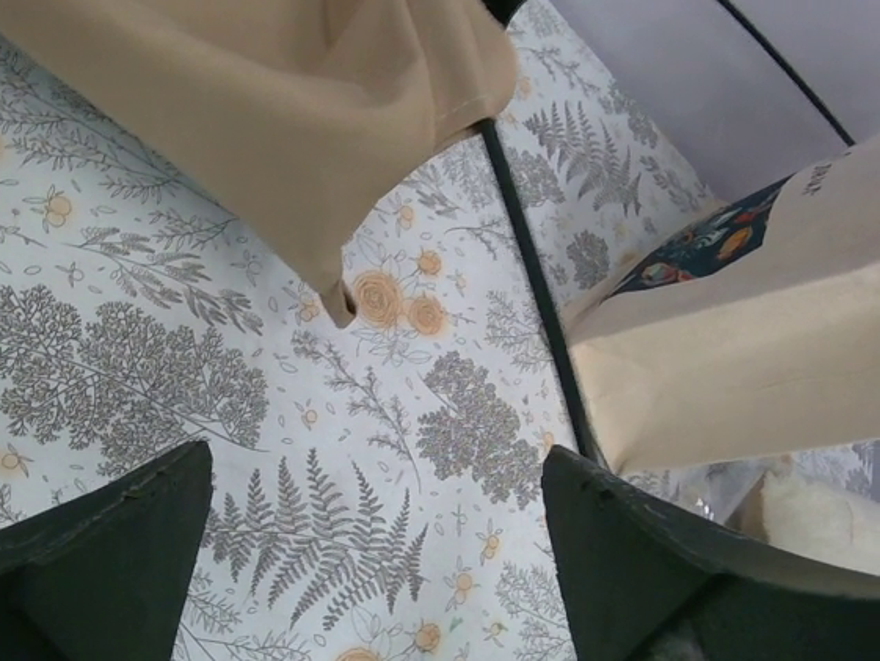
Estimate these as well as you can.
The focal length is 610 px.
> Tell me how far the end effector's fingertips are from the tan fabric seen at (201, 88). Tell me briefly.
Measured from the fingertips, the tan fabric seen at (201, 88) is 15.5 centimetres away.
